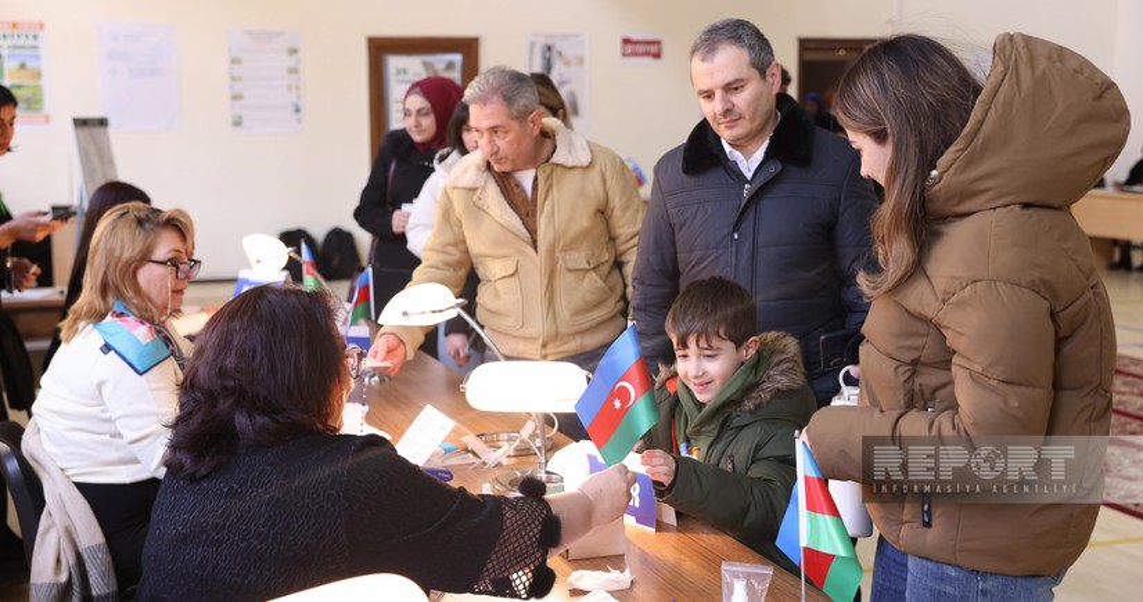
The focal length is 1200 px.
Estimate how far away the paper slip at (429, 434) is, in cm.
279.7
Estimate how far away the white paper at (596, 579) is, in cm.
212.3
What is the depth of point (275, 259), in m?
3.46
